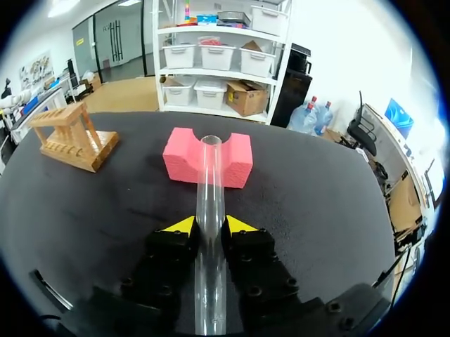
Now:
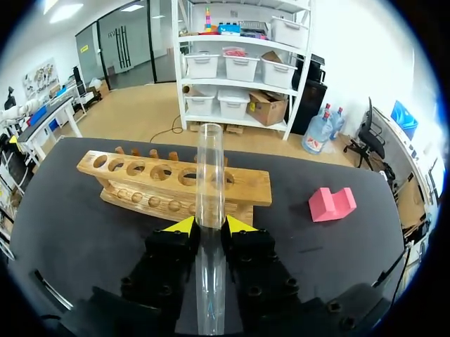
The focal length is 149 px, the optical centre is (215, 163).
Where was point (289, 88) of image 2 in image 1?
[267, 76]
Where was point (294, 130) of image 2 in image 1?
[275, 121]
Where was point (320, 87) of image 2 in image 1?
[305, 78]
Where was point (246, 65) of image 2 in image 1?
[221, 54]
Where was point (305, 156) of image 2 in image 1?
hidden
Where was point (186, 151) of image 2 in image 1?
[99, 115]
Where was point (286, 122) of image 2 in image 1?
[266, 113]
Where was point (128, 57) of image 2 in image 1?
[120, 51]
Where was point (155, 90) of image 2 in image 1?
[143, 83]
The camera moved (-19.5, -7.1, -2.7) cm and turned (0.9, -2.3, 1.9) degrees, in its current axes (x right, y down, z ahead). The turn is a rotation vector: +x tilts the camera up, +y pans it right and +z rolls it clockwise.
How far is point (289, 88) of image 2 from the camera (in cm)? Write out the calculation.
Match in image 1: (267, 76)
Lens distortion: too large to triangulate
Depth: about 111.0 cm
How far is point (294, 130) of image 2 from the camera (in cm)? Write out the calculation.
Match in image 1: (275, 121)
Lens distortion: too large to triangulate
Depth: about 158.7 cm
